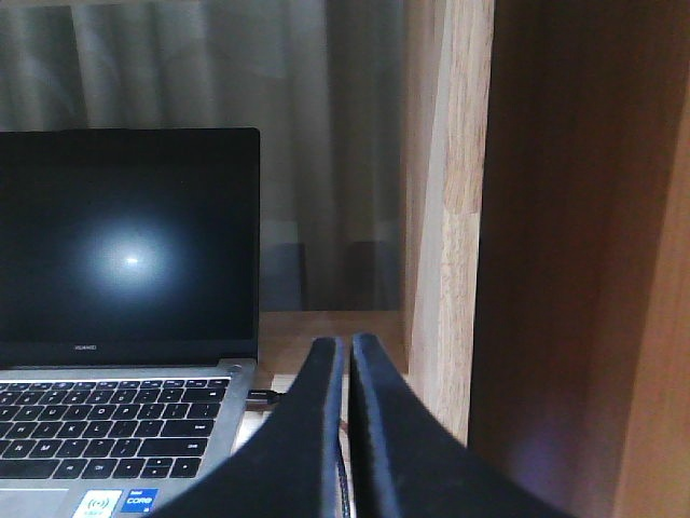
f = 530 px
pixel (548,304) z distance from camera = 511 millimetres
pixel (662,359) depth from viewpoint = 293 millimetres
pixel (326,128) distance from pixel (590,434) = 397 millimetres
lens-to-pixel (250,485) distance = 67 millimetres
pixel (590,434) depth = 379 millimetres
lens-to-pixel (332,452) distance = 83 millimetres
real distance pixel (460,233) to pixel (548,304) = 295 millimetres
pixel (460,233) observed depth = 258 millimetres
